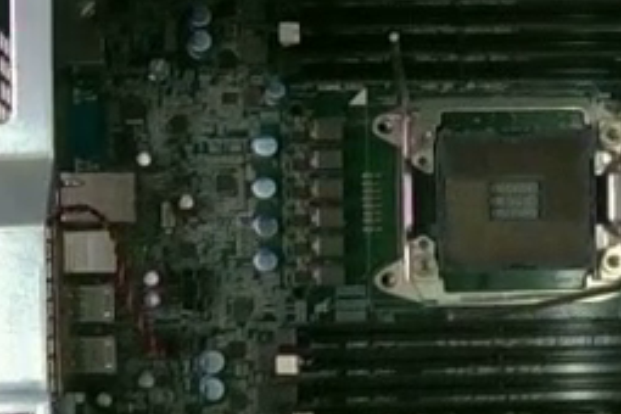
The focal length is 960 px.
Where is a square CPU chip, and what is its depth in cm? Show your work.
Location: (517, 193)
Edges: (437, 203), (595, 203)
Apparent size = 595 - 437 = 158 px
Physical size ~ 5.8 cm
Distance = focal length * physical size / apparent size = 960 * 5.8 / 158 = 35.2 cm
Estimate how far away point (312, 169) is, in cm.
35.0
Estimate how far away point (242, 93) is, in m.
0.35
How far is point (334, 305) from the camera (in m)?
0.35
